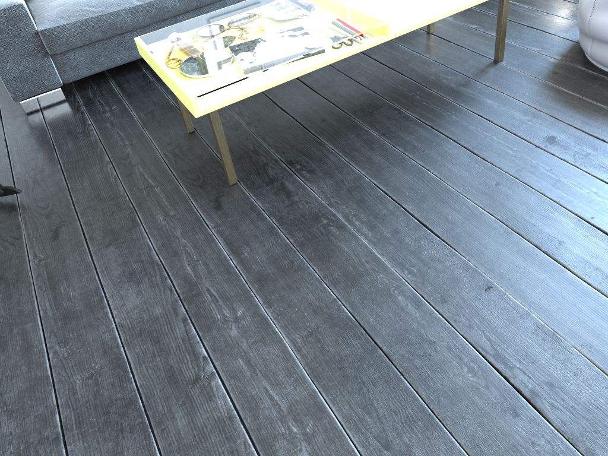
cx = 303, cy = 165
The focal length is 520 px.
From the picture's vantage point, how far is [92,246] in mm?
1639

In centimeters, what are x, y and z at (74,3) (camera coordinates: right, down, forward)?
(-105, -75, 240)

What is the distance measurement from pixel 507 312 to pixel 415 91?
1085 millimetres

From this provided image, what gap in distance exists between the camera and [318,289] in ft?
4.52

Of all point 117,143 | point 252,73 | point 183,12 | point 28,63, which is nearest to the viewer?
point 117,143

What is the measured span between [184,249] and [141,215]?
249 mm

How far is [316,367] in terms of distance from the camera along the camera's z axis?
120 cm

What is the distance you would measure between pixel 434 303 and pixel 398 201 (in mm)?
391

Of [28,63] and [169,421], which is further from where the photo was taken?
[28,63]

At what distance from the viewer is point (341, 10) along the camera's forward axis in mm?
10857

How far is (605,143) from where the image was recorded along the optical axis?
1.68 m

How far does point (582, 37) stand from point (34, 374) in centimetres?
220

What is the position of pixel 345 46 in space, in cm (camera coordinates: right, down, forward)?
(13, -39, 171)

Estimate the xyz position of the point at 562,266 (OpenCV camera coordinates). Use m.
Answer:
(0.66, 0.26, 1.33)

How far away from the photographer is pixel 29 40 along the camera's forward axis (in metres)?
2.28

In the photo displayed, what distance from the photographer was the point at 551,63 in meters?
2.13

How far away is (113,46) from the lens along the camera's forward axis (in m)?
2.47

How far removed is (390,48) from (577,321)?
155cm

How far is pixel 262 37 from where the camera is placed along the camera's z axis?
36.3 ft

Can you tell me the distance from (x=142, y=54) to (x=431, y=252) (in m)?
1.23

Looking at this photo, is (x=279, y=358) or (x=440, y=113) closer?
(x=279, y=358)

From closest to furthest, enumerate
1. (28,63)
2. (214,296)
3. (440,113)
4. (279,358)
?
(279,358), (214,296), (440,113), (28,63)
